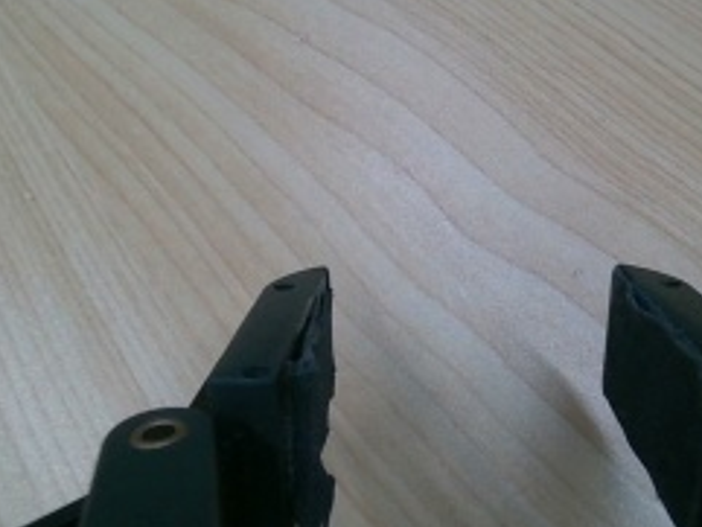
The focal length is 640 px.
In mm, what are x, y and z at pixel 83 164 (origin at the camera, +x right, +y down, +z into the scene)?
(-60, -22, 150)

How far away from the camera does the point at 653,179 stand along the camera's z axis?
0.13m

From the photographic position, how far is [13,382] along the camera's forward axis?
0.13m

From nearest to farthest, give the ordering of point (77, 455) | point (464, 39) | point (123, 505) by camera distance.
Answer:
1. point (123, 505)
2. point (77, 455)
3. point (464, 39)

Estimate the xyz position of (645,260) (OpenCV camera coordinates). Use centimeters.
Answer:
(6.1, -0.1, 12.5)

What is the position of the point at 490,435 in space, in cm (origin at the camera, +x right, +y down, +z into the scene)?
(2.5, 3.1, 11.2)

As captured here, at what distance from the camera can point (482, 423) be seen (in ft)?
0.37

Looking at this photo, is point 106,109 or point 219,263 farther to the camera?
point 106,109

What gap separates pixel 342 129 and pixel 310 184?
1.7 centimetres

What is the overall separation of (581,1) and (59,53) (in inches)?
5.33

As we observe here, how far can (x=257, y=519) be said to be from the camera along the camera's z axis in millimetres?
72

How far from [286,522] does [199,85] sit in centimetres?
11.7

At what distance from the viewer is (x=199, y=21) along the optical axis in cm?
17.0

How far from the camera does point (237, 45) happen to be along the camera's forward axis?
0.541 feet

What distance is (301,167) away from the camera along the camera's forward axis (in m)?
0.14

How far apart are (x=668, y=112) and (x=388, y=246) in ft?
0.25

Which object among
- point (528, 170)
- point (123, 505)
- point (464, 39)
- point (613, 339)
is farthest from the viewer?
point (464, 39)

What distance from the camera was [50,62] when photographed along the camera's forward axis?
0.550ft

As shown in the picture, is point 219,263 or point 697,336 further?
point 219,263

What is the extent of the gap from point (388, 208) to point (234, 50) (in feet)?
0.20

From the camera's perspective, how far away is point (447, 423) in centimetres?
11.3

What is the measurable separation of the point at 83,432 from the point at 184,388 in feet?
0.06

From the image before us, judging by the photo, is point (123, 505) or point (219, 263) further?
point (219, 263)
